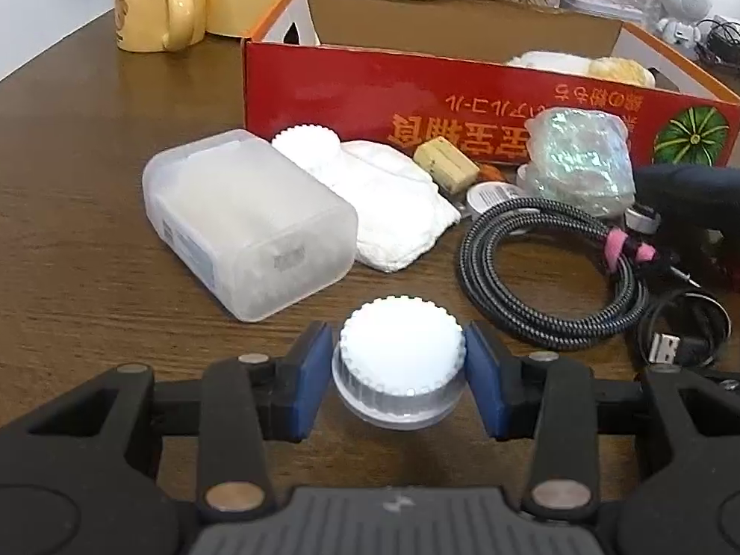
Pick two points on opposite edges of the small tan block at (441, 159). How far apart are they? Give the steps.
Physical size ~ 3.5 cm
Edge pixels: (424, 143), (470, 186)
Size in pixels = sqrt((470 - 424)**2 + (186 - 143)**2) = 63 px
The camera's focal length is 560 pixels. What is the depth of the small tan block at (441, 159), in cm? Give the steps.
Depth = focal length * physical size / size in pixels = 560 * 3.5 / 63 = 31.1 cm
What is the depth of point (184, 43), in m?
0.463
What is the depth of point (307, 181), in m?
0.237
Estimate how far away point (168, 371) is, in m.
0.184
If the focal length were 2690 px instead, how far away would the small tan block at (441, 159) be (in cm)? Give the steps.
Depth = focal length * physical size / size in pixels = 2690 * 3.5 / 63 = 149.4 cm
